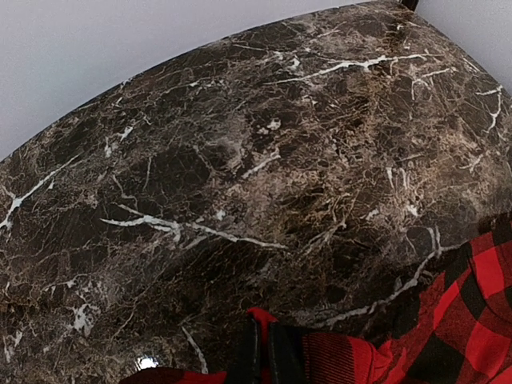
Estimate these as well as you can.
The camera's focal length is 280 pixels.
L/R of the garment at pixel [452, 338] w.r.t. gripper	right
the garment axial distance ahead of gripper	1.1 in
Aim at the garment image vertical direction	down
